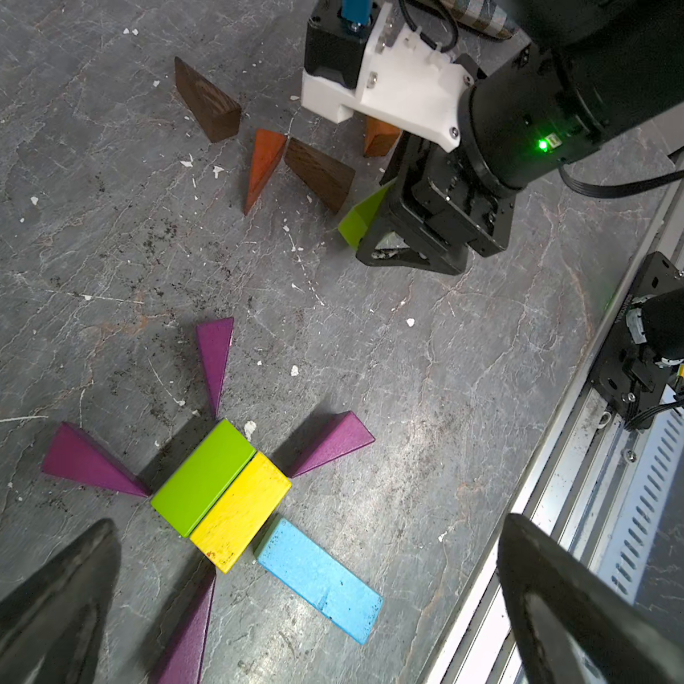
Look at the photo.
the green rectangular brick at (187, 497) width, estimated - 2.8 cm
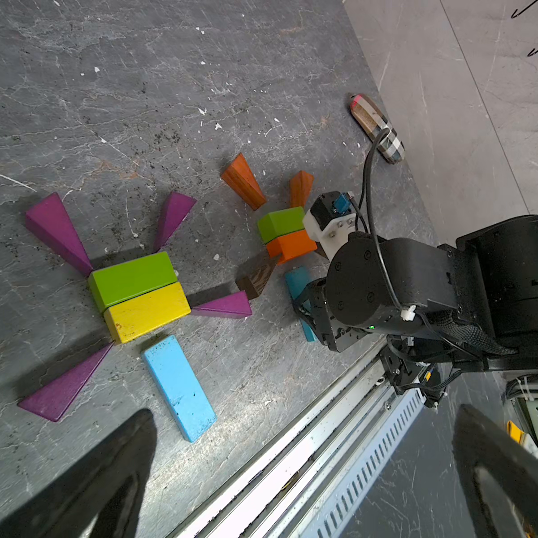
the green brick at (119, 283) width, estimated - 2.8 cm
